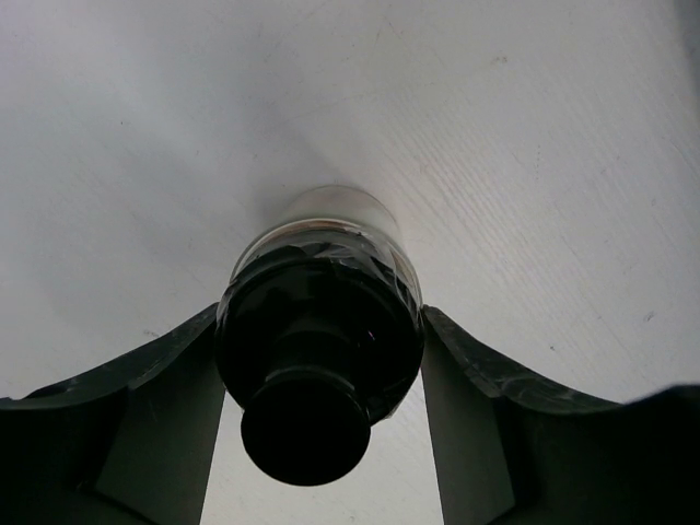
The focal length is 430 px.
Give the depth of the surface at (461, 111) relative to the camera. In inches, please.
7.7 inches
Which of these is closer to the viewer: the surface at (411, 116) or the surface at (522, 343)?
The surface at (411, 116)
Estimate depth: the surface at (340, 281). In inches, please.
4.1 inches
